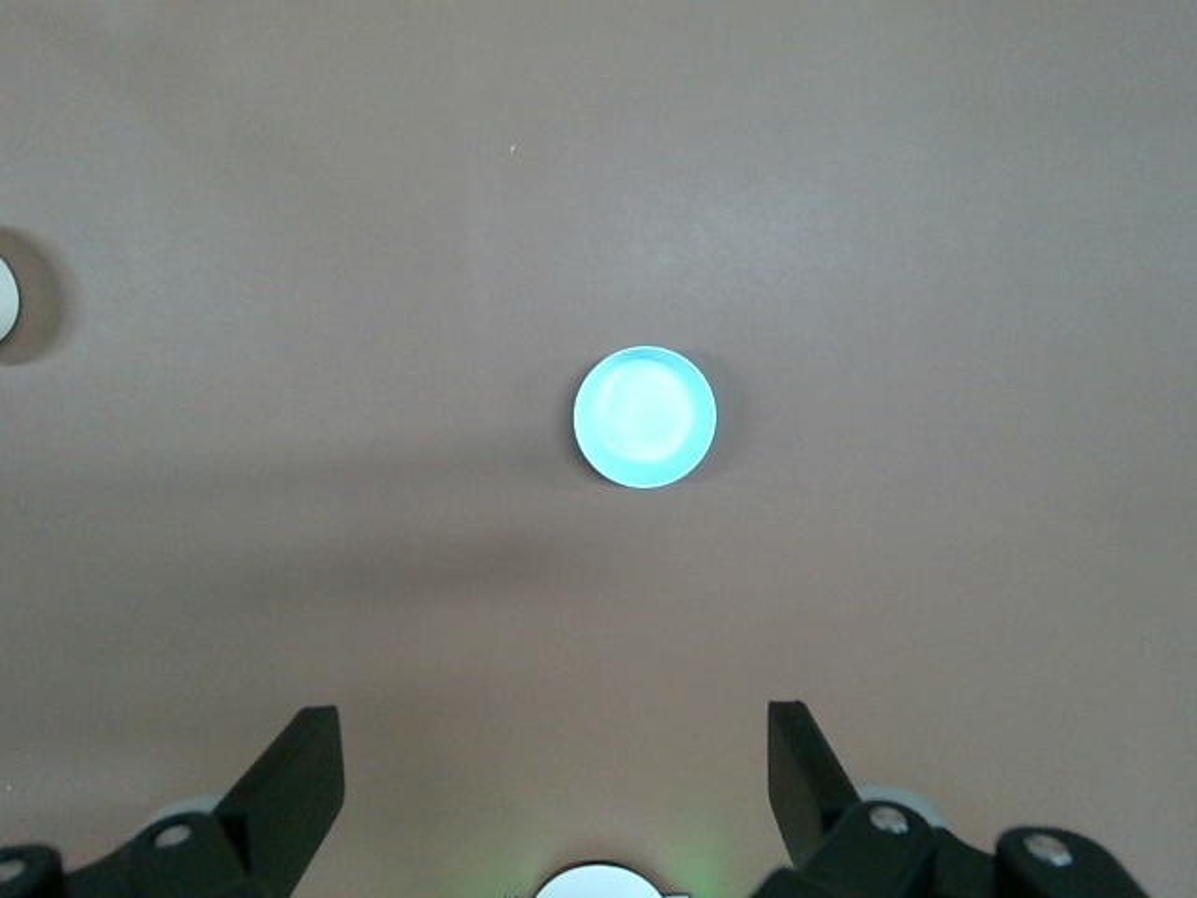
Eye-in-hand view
Question: Can I get the width of the blue bowl at [644, 420] (centimetres)? Round it.
Answer: About 12 centimeters, judging by the image.

Question: How far are the blue bowl at [644, 420] and the white bowl at [4, 300] from each other (centimetres)? Round it.
Answer: Straight line: 56 centimeters.

